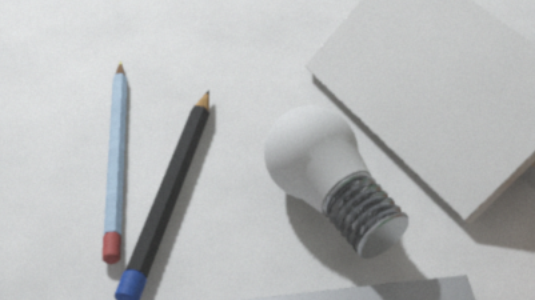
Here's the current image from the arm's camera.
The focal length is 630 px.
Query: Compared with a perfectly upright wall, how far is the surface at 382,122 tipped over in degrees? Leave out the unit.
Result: 52
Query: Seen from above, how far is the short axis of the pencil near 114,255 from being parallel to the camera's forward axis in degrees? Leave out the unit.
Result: 84
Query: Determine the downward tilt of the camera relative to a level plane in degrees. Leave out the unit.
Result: 49
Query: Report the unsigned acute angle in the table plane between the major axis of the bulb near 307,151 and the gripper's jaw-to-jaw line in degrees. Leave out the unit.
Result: 57
